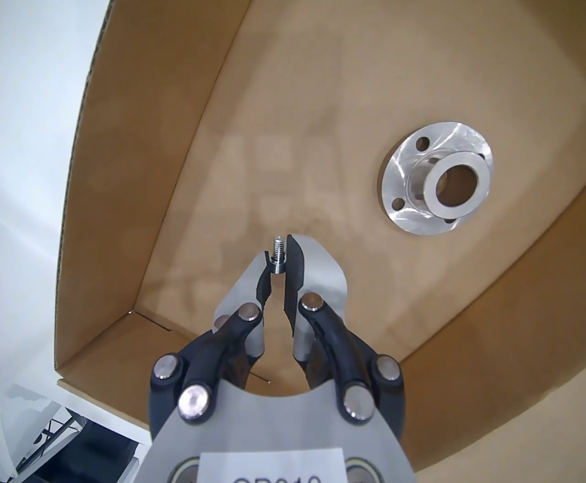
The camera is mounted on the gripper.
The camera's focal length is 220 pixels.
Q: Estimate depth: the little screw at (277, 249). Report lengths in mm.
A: Somewhere near 119 millimeters.
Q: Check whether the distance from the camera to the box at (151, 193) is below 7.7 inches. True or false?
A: True.
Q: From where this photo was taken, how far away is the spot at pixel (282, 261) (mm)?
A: I'd estimate 115 millimeters.
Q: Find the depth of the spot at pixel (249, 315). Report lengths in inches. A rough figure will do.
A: I'd say 3 inches.
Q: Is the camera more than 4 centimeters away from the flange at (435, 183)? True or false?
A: True.
